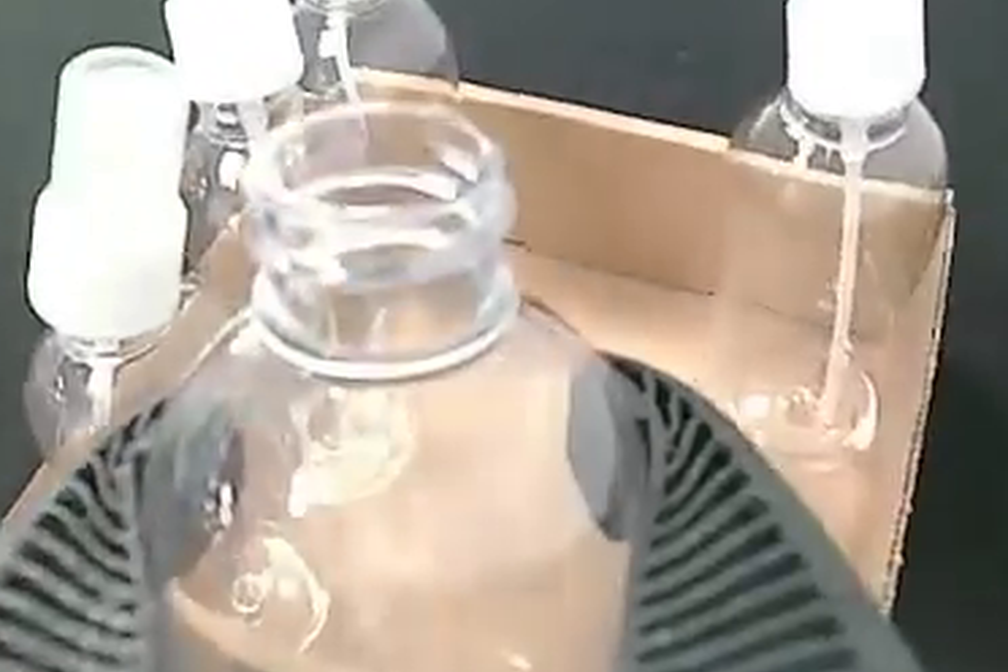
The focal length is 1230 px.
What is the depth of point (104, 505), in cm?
10.4
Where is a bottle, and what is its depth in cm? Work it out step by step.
Location: (388, 491)
Edges: (141, 484), (626, 475)
Apparent span = sqrt((626 - 141)^2 + (484 - 475)^2) = 485 px
True span: about 4.2 cm
Distance = focal length * true span / apparent span = 1230 * 4.2 / 485 = 10.7 cm
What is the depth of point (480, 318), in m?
0.101
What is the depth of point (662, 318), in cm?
33.8
